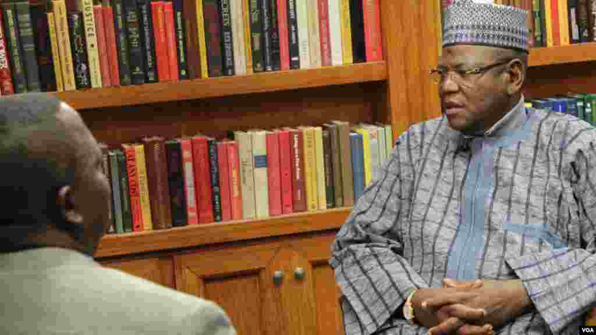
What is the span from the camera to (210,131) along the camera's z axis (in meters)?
3.09

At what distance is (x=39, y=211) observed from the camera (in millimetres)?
1114

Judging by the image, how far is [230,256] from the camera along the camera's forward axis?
2912 millimetres

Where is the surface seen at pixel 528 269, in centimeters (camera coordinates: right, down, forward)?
(53, 23, 217)

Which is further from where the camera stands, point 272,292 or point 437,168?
point 272,292

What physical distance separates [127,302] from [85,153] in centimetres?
20

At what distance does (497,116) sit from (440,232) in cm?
33

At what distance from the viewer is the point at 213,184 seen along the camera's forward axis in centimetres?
289

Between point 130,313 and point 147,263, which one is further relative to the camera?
point 147,263

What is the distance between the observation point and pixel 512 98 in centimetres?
238

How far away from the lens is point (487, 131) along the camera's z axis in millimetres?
2367

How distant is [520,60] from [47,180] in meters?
1.55

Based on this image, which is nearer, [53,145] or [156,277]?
[53,145]

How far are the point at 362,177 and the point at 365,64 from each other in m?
0.35

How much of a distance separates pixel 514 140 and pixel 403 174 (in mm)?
292

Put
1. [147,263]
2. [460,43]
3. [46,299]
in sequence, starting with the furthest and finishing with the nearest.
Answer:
[147,263] → [460,43] → [46,299]

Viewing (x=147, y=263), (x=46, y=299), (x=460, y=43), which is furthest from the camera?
(x=147, y=263)

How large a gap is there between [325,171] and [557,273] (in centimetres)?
97

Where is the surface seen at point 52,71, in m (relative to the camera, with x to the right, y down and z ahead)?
(-0.72, -0.28, 2.79)

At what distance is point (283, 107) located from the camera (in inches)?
123

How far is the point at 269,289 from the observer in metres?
2.93

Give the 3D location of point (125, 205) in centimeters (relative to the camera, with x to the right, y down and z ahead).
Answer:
(-52, 11, 285)

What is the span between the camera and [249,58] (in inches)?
113
